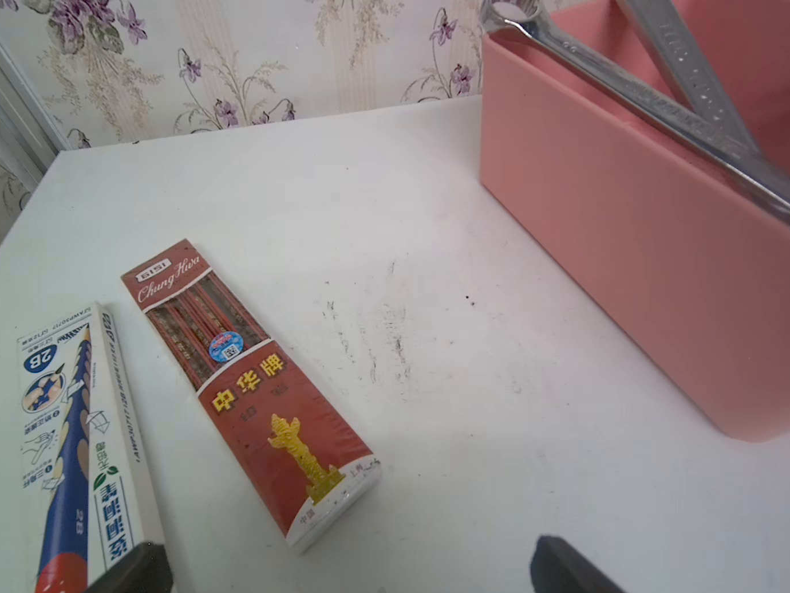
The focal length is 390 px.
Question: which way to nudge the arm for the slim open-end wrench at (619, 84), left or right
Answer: right

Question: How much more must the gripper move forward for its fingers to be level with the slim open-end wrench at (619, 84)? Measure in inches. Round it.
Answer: 7 inches

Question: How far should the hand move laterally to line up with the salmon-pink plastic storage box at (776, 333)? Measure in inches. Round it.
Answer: 6 inches right

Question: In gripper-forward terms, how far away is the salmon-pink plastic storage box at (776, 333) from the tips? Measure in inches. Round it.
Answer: 2 inches

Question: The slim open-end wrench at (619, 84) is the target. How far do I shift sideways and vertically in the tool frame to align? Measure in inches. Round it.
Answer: 5 inches right; 4 inches up

